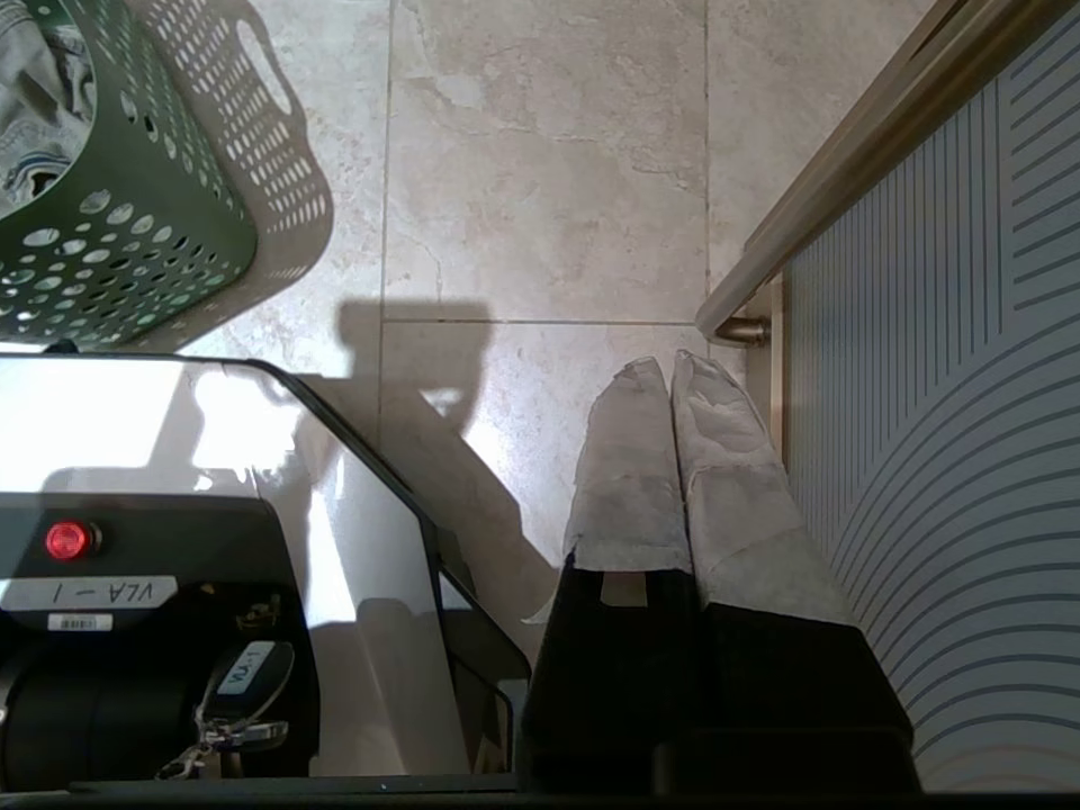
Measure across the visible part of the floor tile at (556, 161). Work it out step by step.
Real span ≈ 32.1 cm
Edges: (390, 161), (704, 161)
Span in pixels = 704 - 390 = 314 px
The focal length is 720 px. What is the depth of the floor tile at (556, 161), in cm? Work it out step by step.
Depth = focal length × real span / span in pixels = 720 × 32.1 / 314 = 73.6 cm
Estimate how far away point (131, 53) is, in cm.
54.9
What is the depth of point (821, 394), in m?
0.54
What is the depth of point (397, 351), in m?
0.72
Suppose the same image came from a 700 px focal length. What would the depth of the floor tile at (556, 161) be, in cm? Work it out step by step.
Depth = focal length × real span / span in pixels = 700 × 32.1 / 314 = 71.6 cm
